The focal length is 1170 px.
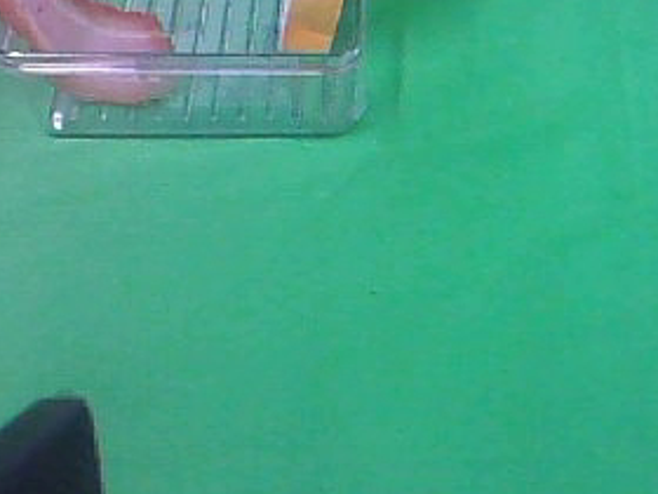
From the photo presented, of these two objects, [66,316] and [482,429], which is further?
[66,316]

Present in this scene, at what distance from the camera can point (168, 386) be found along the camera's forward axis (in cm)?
40.5

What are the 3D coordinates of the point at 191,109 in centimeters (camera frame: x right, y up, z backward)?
(-5.4, 5.4, -46.8)

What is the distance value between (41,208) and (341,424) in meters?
0.14

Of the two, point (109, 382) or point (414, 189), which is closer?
point (109, 382)

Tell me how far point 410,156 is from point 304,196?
4.5 cm

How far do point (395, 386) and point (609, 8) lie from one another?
0.680 ft

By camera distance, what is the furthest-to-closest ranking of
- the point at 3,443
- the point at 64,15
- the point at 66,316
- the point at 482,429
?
the point at 64,15 → the point at 66,316 → the point at 482,429 → the point at 3,443

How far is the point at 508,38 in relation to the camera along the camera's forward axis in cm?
49.1

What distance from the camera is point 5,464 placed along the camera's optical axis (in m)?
0.10

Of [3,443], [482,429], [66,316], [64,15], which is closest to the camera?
[3,443]

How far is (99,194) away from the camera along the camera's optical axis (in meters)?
0.45

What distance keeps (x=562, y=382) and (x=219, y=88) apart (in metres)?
0.17

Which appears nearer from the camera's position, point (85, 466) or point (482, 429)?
point (85, 466)

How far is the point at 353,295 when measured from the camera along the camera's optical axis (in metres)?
0.42

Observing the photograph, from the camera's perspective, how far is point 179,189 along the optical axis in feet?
1.49

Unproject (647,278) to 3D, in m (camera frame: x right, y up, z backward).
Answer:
(0.115, -0.012, -0.419)

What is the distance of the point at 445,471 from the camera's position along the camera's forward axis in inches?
15.02

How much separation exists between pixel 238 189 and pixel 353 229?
0.05m

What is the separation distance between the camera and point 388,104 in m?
0.47

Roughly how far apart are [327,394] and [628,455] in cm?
10.1

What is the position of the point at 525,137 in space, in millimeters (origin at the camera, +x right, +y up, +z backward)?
(78, 43, -460)

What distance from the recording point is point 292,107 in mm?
465
